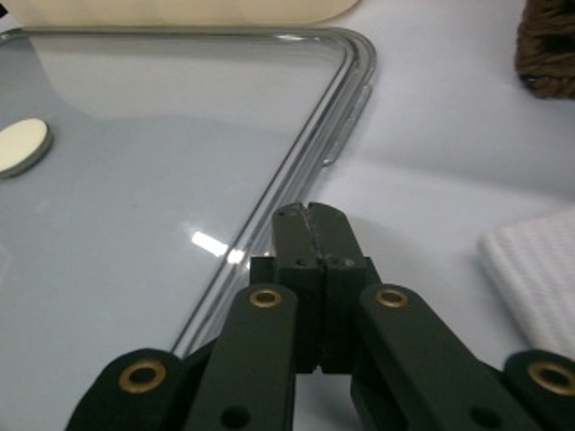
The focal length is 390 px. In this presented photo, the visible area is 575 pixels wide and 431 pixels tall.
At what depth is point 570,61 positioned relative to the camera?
0.116 m

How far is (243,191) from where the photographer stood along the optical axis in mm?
136

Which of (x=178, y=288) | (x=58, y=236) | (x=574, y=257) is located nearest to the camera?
(x=574, y=257)

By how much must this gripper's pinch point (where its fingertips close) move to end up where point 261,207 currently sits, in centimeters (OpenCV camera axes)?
(-1.3, -1.1, 1.7)

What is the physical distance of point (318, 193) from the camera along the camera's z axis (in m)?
0.128

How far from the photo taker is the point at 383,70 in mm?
156

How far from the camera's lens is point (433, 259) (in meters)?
0.106

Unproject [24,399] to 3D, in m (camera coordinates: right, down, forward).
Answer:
(-0.075, 0.053, 0.108)

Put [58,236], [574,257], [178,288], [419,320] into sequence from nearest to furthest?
[419,320], [574,257], [178,288], [58,236]

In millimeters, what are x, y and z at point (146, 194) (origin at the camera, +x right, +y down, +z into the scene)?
(-54, -8, 147)

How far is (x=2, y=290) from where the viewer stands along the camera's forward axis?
13.5 cm

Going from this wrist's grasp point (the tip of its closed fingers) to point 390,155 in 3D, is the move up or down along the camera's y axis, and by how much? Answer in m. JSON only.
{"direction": "up", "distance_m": 0.028}

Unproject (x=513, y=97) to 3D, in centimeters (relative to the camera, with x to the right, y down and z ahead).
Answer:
(7.5, -3.9, 13.2)

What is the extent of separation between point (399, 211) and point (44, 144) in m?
0.167

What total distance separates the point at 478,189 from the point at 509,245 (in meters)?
0.024

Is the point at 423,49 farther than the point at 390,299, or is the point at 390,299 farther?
the point at 423,49

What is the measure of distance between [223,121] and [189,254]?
0.208ft

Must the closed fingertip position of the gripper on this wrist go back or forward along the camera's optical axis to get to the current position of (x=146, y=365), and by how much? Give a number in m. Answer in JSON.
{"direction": "back", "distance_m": 0.056}

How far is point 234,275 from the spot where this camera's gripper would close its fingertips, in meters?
0.022

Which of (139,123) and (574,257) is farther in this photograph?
(139,123)

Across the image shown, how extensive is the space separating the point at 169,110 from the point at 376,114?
0.093 m

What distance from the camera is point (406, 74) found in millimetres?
152

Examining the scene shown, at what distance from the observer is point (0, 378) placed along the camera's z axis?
0.373ft

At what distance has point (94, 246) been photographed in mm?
137

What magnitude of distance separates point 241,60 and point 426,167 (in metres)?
0.108

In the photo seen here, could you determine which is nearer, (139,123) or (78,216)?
(78,216)
